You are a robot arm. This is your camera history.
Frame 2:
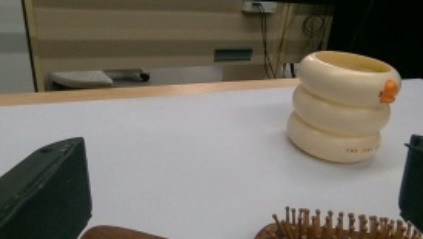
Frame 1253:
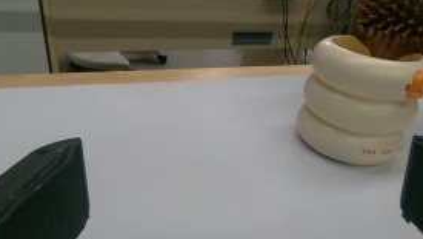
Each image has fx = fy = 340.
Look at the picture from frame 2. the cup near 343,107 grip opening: 4 in
